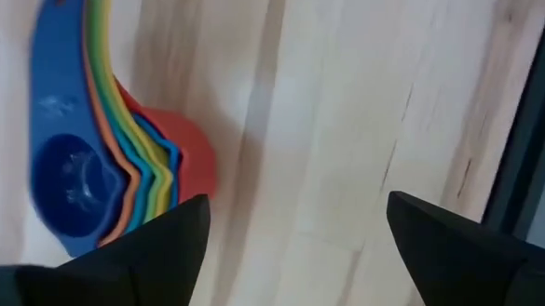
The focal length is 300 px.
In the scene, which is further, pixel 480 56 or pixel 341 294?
pixel 341 294

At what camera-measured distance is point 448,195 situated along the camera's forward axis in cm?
17.0

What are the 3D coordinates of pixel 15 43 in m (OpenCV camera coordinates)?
(-0.216, -0.092, 0.249)

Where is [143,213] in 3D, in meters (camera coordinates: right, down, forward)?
(-0.061, 0.029, 0.143)

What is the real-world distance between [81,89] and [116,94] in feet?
0.05

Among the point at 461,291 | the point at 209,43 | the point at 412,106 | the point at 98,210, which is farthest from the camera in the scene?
the point at 209,43

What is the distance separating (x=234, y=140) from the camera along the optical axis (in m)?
0.20

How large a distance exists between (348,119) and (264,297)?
0.430 feet

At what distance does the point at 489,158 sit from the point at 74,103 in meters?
0.21

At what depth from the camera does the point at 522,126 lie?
0.16 m

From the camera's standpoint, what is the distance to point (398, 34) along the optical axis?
0.562ft

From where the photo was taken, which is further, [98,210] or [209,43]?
[209,43]

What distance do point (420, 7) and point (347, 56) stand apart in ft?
0.15

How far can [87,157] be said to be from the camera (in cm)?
15.3

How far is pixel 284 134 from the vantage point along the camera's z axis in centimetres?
19.3

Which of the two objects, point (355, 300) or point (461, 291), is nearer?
point (461, 291)

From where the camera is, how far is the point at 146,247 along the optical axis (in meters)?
0.07

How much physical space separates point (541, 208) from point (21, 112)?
37.3 centimetres

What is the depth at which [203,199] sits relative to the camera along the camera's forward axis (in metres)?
0.10

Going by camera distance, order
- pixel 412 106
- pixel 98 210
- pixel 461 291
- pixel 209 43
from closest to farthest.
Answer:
1. pixel 461 291
2. pixel 98 210
3. pixel 412 106
4. pixel 209 43

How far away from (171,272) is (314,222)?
129 millimetres

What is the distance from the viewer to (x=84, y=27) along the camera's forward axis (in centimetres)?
13.4

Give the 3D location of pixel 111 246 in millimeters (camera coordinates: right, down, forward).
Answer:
(-36, 21, 66)
